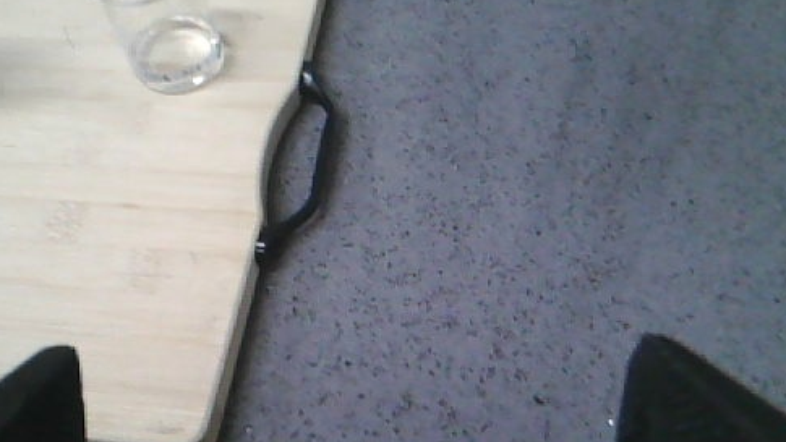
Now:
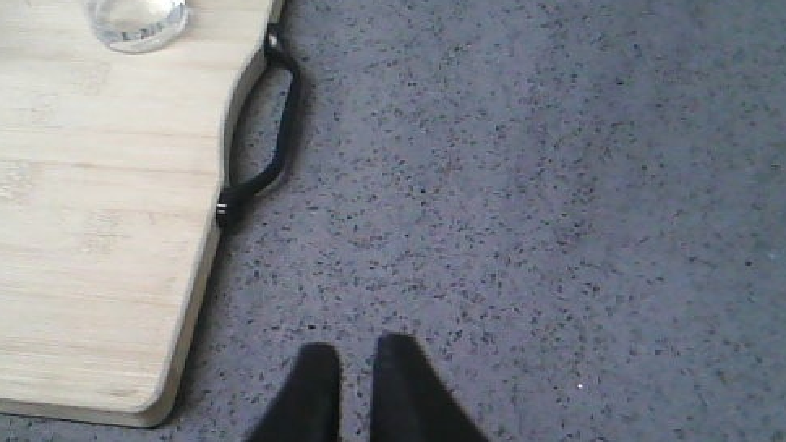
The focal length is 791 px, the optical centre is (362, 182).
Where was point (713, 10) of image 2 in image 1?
[741, 42]
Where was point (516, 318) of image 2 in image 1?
[547, 355]
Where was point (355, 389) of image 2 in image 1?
[391, 425]
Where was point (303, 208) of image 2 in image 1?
[339, 244]
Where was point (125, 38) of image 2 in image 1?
[165, 79]
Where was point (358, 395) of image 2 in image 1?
[394, 431]
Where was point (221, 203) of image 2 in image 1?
[260, 242]
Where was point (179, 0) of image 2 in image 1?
[216, 41]
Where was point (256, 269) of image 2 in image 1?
[294, 306]
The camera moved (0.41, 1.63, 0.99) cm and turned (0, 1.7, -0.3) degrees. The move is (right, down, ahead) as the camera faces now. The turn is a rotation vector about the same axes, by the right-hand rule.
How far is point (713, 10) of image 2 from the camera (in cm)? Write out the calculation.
Match in image 1: (741, 42)
Lens distortion: small
Corrected for the turn = (741, 42) rotated by (0, -1.7, 0.3) degrees = (713, 46)
Disparity in y = 46 - 10 = 36 px
Pixels from centre = 46 - 182 = -136 px
Depth = (focal length * move down - pixels from centre * move ahead) / disparity = (791 * 1.63 - (-136) * 0.99) / 36 = (1289.33 - (-134.64)) / 36 = 1423.97 / 36 = 39.6 cm
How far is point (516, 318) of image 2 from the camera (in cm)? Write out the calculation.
Match in image 1: (547, 355)
Lens distortion: small
Corrected for the turn = (547, 355) rotated by (0, -1.7, 0.3) degrees = (522, 355)
Disparity in y = 355 - 318 = 37 px
Pixels from centre = 355 - 182 = 173 px
Depth = (focal length * move down - pixels from centre * move ahead) / disparity = (791 * 1.63 - 173 * 0.99) / 37 = (1289.33 - 171.27) / 37 = 1118.06 / 37 = 30.2 cm
